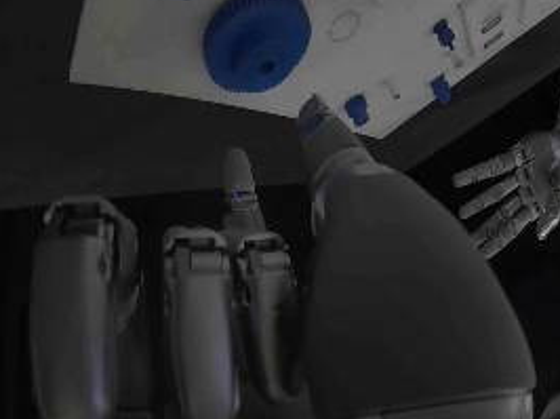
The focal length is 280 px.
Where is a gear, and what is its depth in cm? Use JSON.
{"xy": [255, 32], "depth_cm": 12.7}
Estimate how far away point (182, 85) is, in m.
0.16
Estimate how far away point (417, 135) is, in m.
0.49
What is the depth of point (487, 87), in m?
0.42
